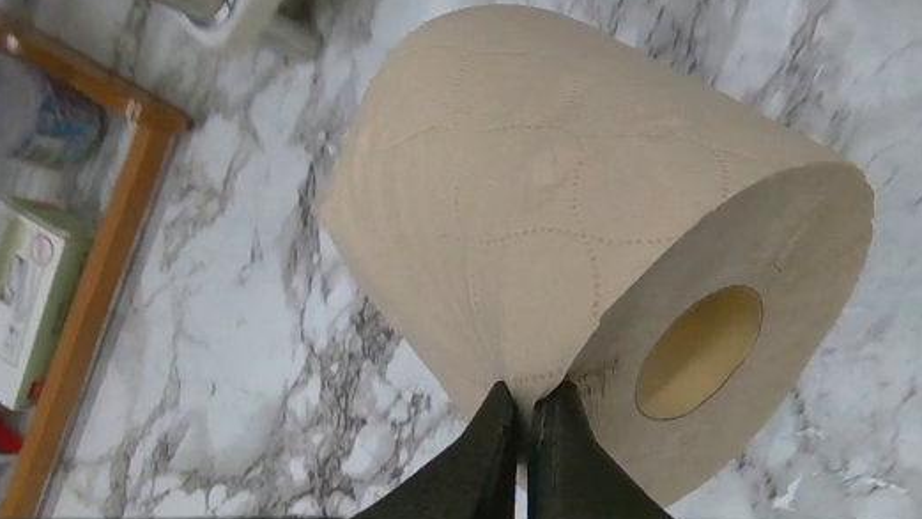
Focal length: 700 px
Input: Need the tan roll @ column 553, row 206's length.
Output: Approx. 138 millimeters.
Input: If I'm looking through this camera, how far away is the tan roll @ column 553, row 206?
Output: Approx. 141 millimeters.
